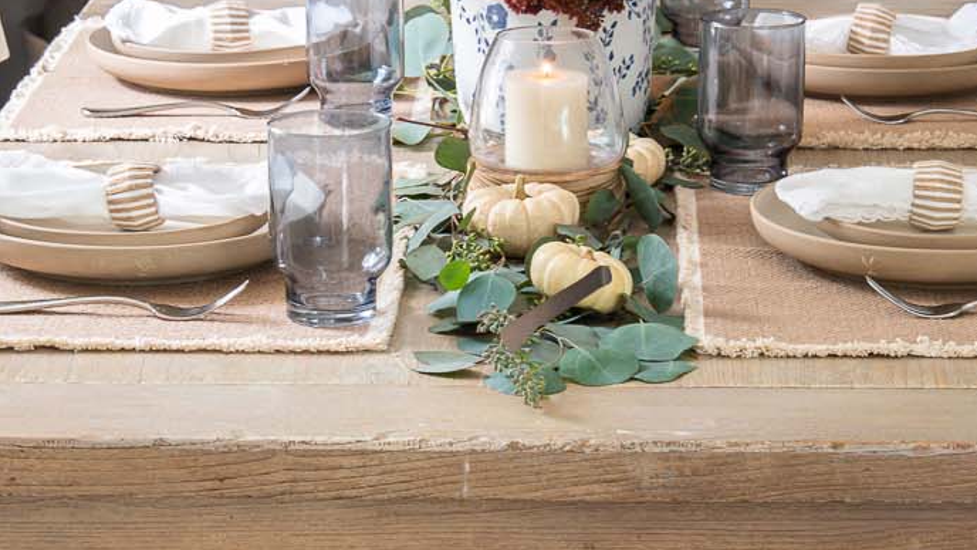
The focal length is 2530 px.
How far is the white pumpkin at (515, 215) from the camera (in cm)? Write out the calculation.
Edge pixels: (464, 213), (580, 213)
True span ≈ 8.6 cm
Span in the image = 580 − 464 = 116 px
Distance = focal length × true span ÷ span in the image = 2530 × 8.6 ÷ 116 = 187.6 cm
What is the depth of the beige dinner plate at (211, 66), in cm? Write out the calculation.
Edge pixels: (90, 53), (307, 77)
True span ≈ 21.2 cm
Span in the image = √((307 − 90)² + (77 − 53)²) = 218 px
Distance = focal length × true span ÷ span in the image = 2530 × 21.2 ÷ 218 = 246.0 cm
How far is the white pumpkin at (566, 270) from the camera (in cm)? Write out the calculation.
Edge pixels: (528, 261), (633, 288)
True span ≈ 7.5 cm
Span in the image = √((633 − 528)² + (288 − 261)²) = 108 px
Distance = focal length × true span ÷ span in the image = 2530 × 7.5 ÷ 108 = 175.7 cm
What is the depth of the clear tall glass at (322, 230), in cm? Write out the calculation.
Edge pixels: (317, 105), (316, 328)
True span ≈ 15.5 cm
Span in the image = √((317 − 316)² + (328 − 105)²) = 223 px
Distance = focal length × true span ÷ span in the image = 2530 × 15.5 ÷ 223 = 175.9 cm
